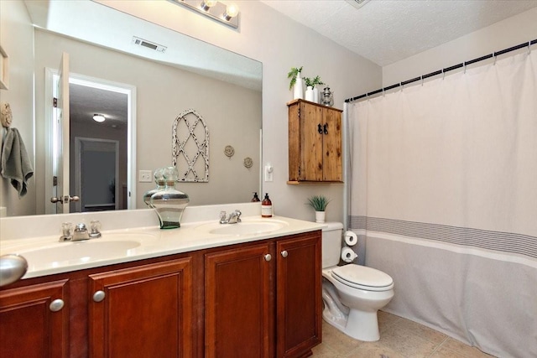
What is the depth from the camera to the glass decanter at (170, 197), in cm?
137.4
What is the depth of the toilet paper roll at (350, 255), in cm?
220.1
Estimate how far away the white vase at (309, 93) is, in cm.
208.8
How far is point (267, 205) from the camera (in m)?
1.80
